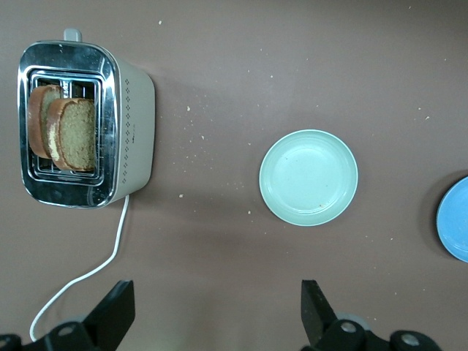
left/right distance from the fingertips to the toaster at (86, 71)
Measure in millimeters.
206 mm to the left.
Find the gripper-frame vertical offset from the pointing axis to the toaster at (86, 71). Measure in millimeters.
195 mm up.
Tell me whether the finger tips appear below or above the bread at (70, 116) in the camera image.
Below.
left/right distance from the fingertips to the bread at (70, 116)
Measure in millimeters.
222 mm to the left.
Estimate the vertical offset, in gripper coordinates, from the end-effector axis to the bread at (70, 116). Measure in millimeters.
128 mm up.
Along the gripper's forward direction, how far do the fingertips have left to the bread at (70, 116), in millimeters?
240 mm.
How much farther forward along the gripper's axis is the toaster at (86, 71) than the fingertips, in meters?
0.26 m.
